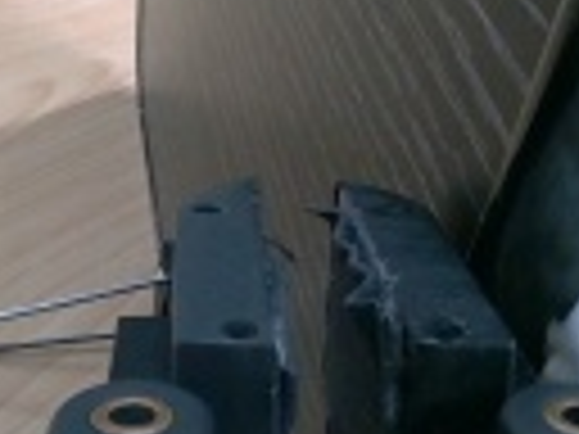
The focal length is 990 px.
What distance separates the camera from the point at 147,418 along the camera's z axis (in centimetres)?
7.4

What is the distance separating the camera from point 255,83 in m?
0.21

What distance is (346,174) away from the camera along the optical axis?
0.480ft

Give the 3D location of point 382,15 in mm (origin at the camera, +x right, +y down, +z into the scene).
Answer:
(11, -25, 123)

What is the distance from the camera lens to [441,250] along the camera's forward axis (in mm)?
92

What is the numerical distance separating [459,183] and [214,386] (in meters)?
0.03

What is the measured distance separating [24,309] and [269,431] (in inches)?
9.47

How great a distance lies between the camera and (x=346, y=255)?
0.10 metres

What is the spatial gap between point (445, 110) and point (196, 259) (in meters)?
0.03

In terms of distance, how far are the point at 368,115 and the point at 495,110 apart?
0.04 meters

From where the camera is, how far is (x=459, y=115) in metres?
0.10

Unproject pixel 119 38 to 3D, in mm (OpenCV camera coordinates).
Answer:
(-79, -82, 450)

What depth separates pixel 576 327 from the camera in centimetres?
9.4

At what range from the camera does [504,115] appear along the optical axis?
0.09 m

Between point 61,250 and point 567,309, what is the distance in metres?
0.26

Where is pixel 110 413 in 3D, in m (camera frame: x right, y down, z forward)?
(-0.014, 0.015, 0.073)

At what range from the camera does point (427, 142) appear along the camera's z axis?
103 millimetres
